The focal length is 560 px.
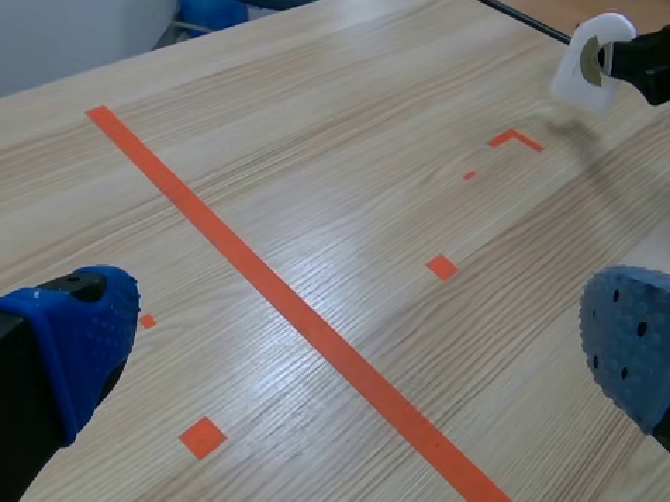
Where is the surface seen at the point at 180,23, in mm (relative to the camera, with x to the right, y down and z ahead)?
(-479, -708, 1716)

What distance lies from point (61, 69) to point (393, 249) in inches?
48.74

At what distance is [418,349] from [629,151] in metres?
0.347

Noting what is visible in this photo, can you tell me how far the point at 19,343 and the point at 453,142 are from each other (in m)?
0.495

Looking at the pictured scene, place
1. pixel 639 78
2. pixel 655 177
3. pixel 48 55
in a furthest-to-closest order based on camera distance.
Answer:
pixel 48 55
pixel 655 177
pixel 639 78

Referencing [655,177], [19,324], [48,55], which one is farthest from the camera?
[48,55]

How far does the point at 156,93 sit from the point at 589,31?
1.328 feet

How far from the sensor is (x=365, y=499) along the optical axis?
29.8 cm

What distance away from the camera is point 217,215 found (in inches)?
16.91

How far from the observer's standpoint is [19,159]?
1.456 feet

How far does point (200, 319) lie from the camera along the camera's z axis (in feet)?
1.192

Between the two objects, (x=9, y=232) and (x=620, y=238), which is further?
(x=620, y=238)

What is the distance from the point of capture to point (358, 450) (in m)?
0.316

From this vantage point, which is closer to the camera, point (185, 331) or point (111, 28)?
point (185, 331)

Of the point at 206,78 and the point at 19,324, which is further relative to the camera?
the point at 206,78

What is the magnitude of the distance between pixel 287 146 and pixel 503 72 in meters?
0.291

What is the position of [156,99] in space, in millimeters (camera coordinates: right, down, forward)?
(-169, -144, 523)

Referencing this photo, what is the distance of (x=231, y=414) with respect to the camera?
321 mm

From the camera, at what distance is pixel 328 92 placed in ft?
1.857

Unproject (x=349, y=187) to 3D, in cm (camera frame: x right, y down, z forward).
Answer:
(1.2, -5.3, 47.1)

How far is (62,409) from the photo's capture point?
0.091m

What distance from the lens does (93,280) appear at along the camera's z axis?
0.322 feet

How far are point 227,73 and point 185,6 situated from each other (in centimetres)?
132.0
